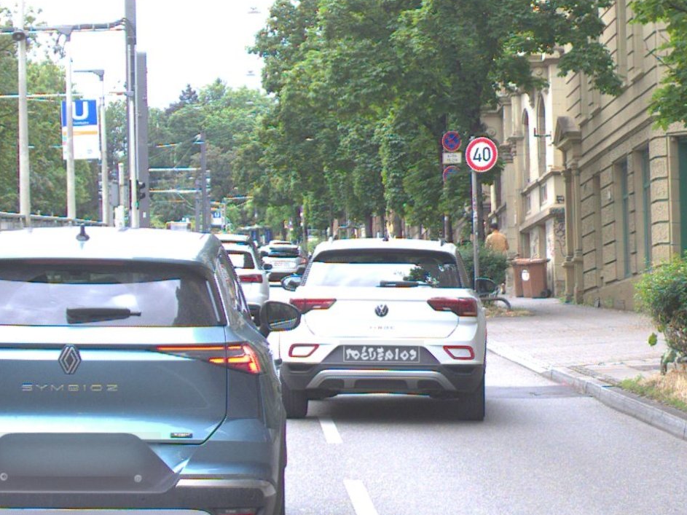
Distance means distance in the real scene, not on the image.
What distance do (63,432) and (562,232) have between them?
5235 cm

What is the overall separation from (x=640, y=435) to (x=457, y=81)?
26669 mm

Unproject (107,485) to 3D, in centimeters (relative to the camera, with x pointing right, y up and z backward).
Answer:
(-90, -87, -959)

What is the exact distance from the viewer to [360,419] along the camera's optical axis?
21.5m

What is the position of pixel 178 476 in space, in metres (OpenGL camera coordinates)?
(-0.63, -0.84, -9.62)

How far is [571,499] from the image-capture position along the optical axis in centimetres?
1492

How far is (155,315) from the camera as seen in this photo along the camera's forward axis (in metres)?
9.75

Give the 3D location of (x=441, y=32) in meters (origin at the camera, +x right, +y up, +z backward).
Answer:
(1.71, 3.87, -43.21)

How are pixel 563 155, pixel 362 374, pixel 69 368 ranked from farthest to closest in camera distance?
pixel 563 155 > pixel 362 374 > pixel 69 368

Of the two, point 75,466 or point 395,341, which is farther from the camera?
point 395,341

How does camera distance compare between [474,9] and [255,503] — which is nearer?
[255,503]

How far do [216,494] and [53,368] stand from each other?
791mm

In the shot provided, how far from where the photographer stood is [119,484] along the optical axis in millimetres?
9608

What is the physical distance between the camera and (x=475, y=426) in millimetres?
20693

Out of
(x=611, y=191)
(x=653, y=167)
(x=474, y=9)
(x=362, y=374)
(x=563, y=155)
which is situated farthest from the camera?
(x=563, y=155)

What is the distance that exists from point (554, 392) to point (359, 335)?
216 inches

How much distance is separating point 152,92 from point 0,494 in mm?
53202

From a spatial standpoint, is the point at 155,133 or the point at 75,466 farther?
the point at 155,133

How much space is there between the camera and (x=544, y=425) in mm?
21178

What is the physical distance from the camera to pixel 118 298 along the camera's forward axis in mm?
9729

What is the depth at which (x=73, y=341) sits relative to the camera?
957 centimetres

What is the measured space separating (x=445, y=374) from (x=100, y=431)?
1084 cm

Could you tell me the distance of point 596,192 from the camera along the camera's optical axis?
55118 millimetres
